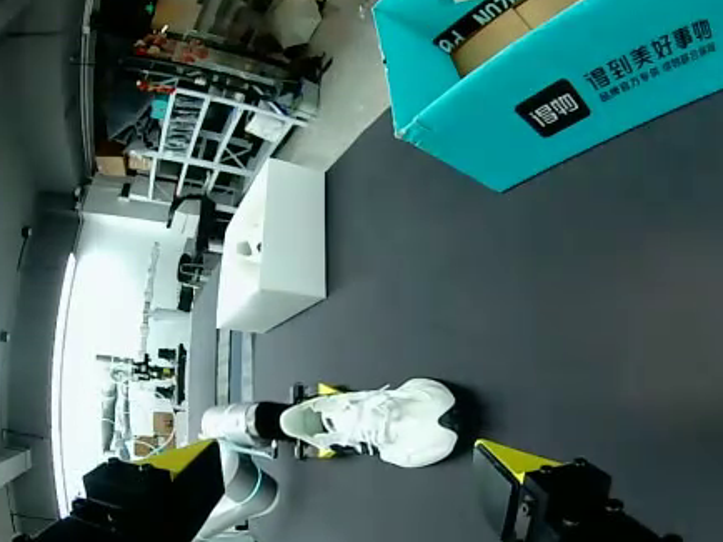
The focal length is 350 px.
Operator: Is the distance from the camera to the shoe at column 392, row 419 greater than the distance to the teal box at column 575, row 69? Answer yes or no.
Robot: yes
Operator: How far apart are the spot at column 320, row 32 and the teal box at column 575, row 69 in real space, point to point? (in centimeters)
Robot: 475.4 cm
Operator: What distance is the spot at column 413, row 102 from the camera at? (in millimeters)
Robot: 335 mm
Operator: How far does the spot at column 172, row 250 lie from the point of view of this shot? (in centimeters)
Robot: 458.6 cm
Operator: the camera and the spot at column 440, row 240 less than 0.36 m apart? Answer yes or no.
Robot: no
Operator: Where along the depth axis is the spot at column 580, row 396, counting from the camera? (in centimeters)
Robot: 25.8 cm
